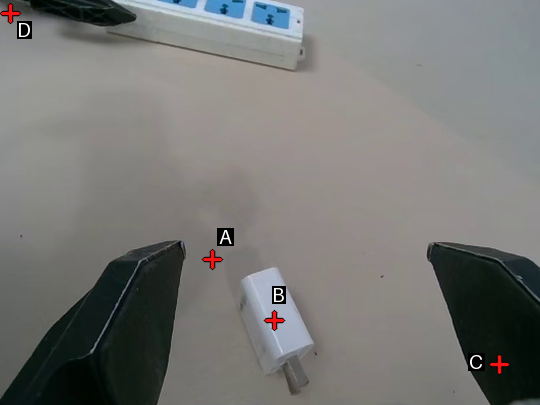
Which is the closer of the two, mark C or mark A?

Mark C.

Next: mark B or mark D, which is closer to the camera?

Mark B.

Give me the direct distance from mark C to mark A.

205 mm.

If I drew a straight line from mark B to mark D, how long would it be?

344 mm.

